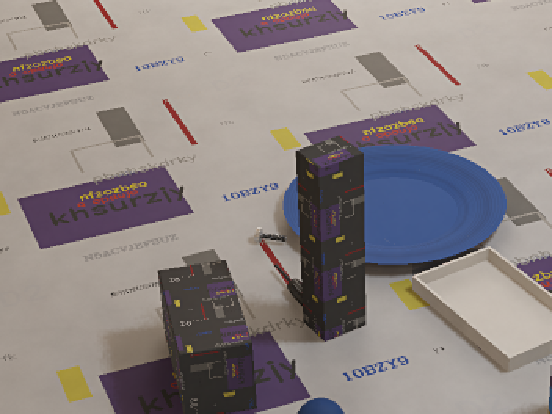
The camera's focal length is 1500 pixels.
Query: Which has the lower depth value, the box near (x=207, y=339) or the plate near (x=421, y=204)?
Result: The box
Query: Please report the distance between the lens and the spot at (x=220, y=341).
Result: Around 125 centimetres
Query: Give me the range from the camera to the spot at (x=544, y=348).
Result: Around 132 centimetres
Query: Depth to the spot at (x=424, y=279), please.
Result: Around 142 centimetres
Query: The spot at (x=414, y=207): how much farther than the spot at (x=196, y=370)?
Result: Around 29 centimetres
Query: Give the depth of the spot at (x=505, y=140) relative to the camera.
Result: Around 166 centimetres
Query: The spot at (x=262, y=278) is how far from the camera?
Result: Around 145 centimetres
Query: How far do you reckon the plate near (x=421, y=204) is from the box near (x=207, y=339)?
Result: Around 37 centimetres
